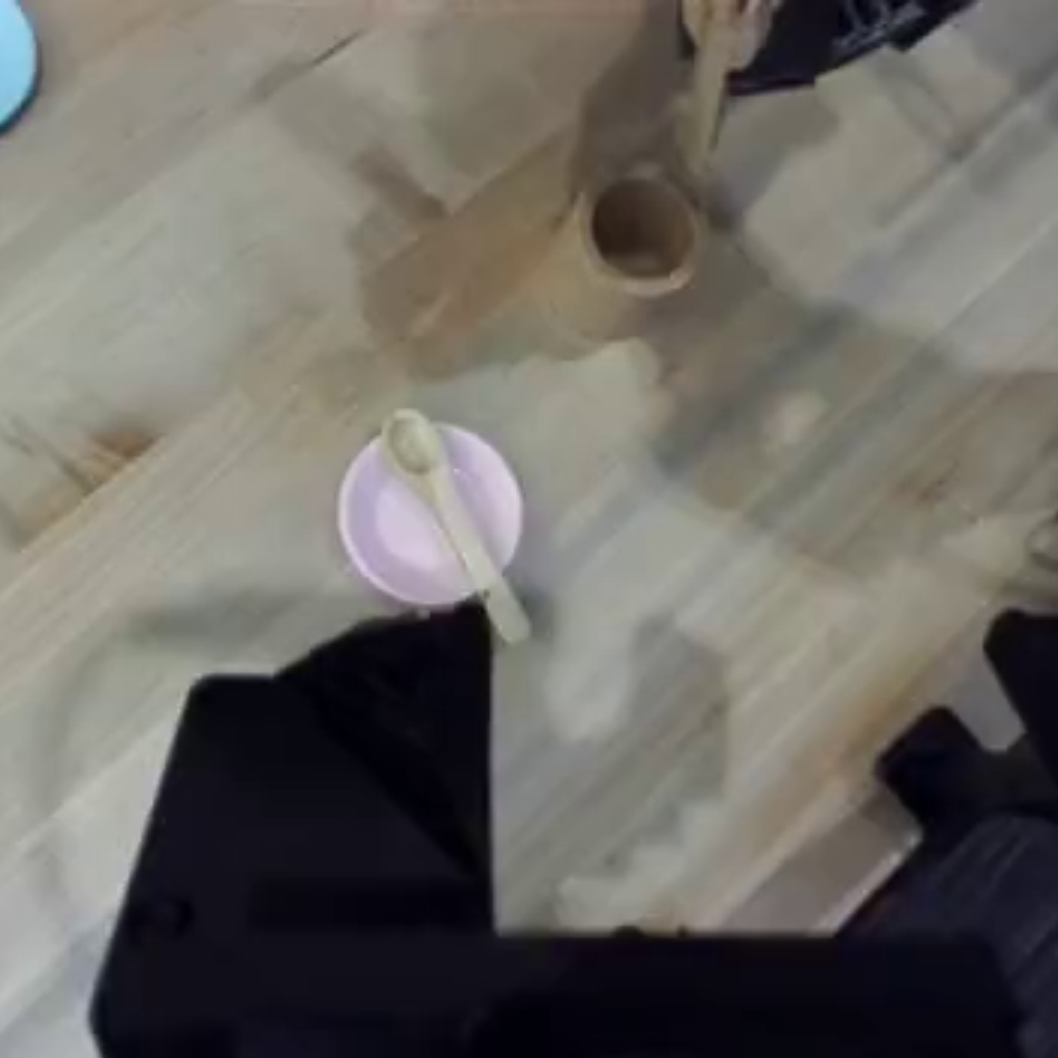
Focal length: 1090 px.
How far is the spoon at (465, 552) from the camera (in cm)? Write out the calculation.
Actual span ~ 10.8 cm
Edge pixels: (395, 412), (510, 641)
Span in pixels = sqrt((510 - 395)**2 + (641 - 412)**2) = 256 px
Depth = focal length * actual span / span in pixels = 1090 * 10.8 / 256 = 46.0 cm
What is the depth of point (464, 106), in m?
0.50
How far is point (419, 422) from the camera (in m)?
0.47
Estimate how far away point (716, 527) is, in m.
0.50
